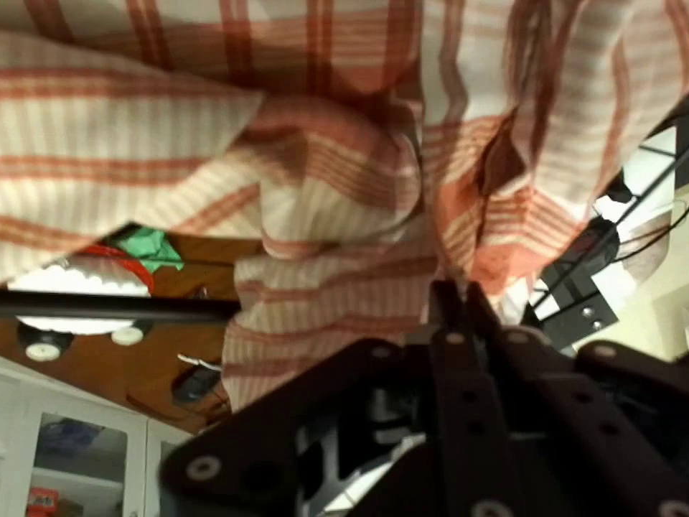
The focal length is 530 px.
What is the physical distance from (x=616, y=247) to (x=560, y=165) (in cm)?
78.6

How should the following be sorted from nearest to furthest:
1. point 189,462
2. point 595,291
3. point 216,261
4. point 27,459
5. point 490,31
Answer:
point 189,462 < point 490,31 < point 595,291 < point 216,261 < point 27,459

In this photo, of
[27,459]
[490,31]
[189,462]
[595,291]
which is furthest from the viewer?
[27,459]

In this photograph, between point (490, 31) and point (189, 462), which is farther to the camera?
point (490, 31)

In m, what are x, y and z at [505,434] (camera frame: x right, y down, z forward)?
(0.027, 0.029, 0.087)

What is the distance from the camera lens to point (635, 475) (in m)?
0.07

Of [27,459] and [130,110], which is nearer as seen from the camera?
[130,110]

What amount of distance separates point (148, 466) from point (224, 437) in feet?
7.84

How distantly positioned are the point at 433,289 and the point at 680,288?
10.628 feet

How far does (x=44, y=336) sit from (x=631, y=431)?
0.73 meters

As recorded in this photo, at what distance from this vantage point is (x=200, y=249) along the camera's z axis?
0.70 meters

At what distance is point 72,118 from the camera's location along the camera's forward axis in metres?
0.17

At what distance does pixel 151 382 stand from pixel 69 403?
4.567ft

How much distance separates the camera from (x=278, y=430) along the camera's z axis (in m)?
0.09

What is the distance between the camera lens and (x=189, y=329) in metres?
0.81

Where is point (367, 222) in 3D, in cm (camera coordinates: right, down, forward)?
(0.8, -1.3, 18.9)

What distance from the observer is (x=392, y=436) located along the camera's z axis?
12.4 centimetres

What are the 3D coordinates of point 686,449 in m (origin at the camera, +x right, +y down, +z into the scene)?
(0.068, 0.038, 0.103)

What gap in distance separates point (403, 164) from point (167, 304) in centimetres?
16.7

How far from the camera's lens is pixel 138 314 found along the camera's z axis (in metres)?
0.28

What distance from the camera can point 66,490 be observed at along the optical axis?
74.83 inches

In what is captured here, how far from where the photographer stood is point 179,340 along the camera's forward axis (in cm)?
82.5
